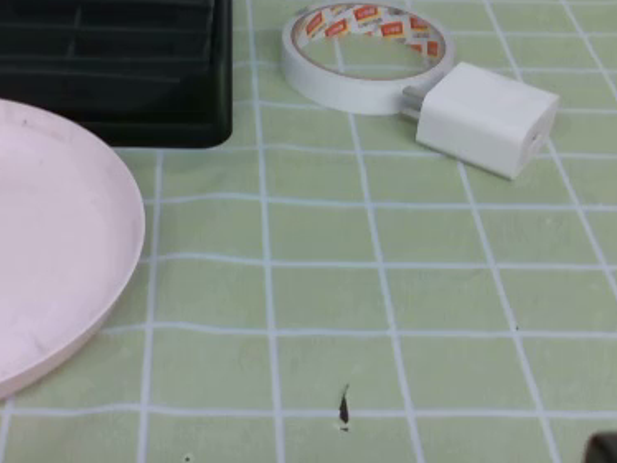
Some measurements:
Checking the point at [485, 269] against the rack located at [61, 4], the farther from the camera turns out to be the rack located at [61, 4].
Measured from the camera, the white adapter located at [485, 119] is 46 centimetres away.
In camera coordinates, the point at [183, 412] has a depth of 35 centimetres.
